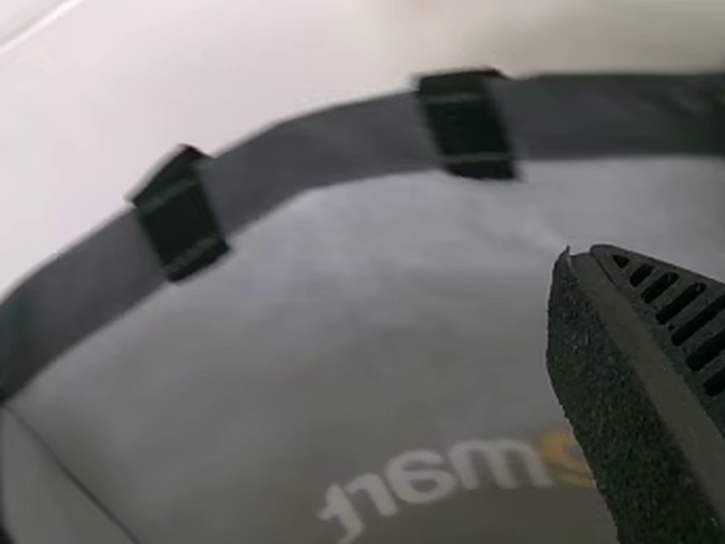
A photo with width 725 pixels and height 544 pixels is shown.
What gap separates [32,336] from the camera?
27.3 centimetres

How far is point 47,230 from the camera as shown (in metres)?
0.441

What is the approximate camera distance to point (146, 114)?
424 millimetres

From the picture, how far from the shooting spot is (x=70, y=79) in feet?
1.291

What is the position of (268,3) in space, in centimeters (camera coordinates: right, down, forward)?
(-4.8, -13.8, 41.6)

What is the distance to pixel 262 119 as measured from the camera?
45.8 cm

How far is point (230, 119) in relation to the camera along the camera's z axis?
44.8cm

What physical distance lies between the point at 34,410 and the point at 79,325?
3.3 centimetres

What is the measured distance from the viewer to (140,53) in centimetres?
40.1

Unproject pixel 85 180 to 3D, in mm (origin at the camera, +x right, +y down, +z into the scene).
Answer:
(-147, -49, 432)

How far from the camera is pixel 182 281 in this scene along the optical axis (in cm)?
30.0

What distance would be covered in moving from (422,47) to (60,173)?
0.697 feet

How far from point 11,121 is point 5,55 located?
3.4 cm

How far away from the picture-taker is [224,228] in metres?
0.298

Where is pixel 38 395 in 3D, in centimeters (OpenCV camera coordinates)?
(-11.1, 4.2, 28.3)
